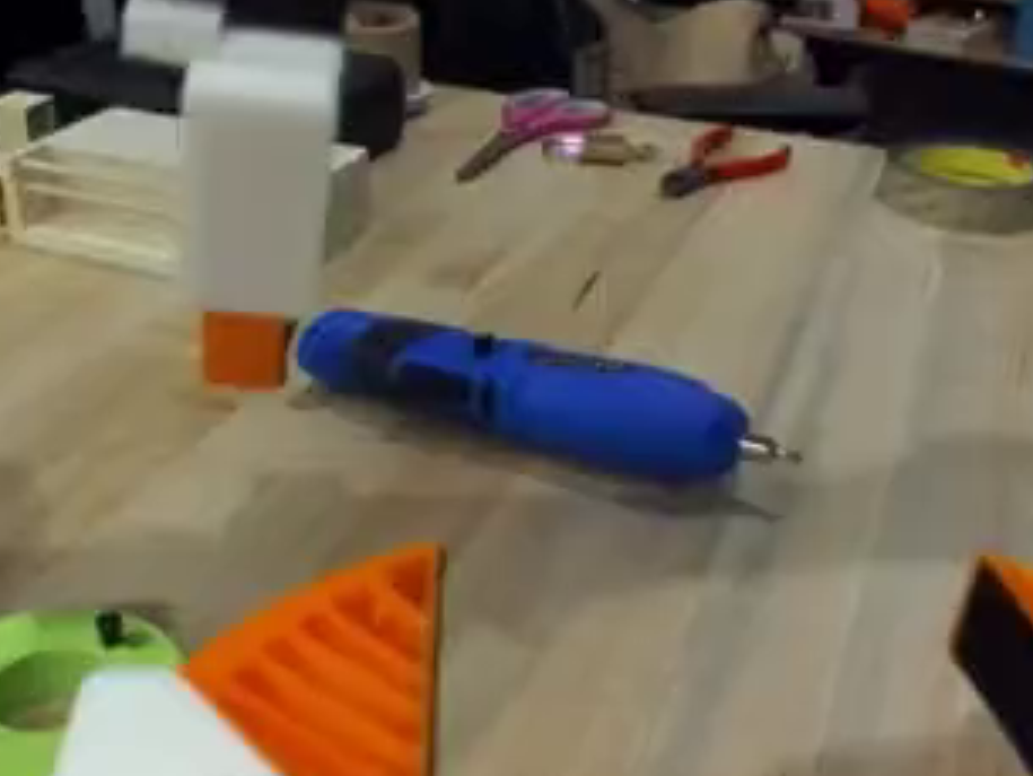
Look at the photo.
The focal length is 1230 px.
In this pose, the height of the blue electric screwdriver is 0.04 meters.
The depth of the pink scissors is 0.95 meters.
